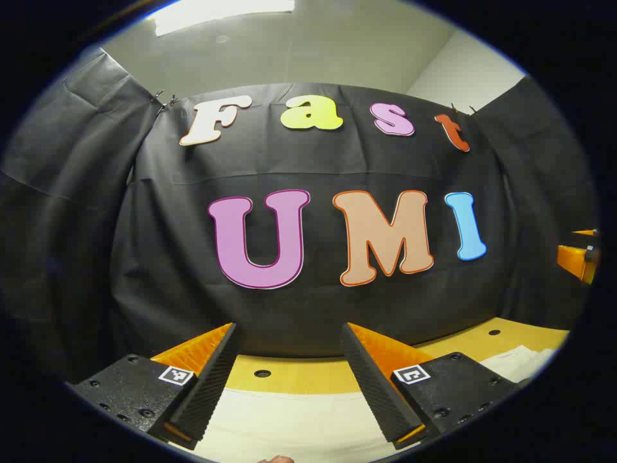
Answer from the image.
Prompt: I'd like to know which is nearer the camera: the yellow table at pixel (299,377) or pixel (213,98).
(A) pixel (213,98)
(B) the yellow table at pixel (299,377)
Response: (B) the yellow table at pixel (299,377)

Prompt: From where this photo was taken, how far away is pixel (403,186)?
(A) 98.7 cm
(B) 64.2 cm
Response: (B) 64.2 cm

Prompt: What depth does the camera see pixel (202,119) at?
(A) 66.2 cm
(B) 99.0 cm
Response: (A) 66.2 cm

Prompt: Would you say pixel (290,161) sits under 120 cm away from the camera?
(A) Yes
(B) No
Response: (A) Yes

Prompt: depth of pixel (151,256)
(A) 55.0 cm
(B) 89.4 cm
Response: (A) 55.0 cm

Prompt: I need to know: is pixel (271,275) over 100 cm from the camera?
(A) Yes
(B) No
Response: (B) No

